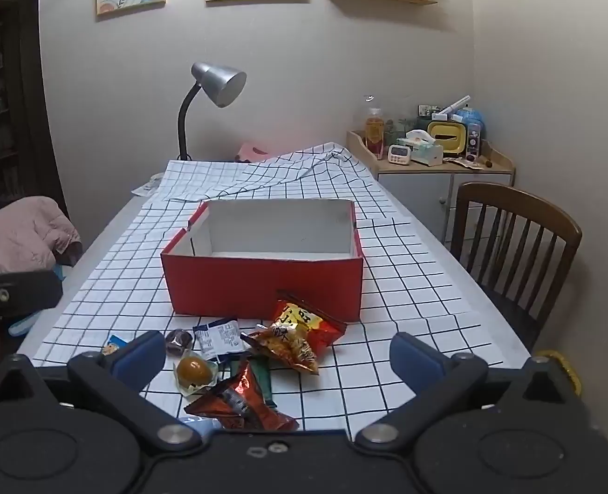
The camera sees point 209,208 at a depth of 0.65 metres.
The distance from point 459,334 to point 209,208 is 0.49 metres.
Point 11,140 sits 2.27 metres from the camera.
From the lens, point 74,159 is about 1.23 metres away.
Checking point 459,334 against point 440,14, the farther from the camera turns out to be point 440,14.
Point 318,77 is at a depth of 1.26 metres.
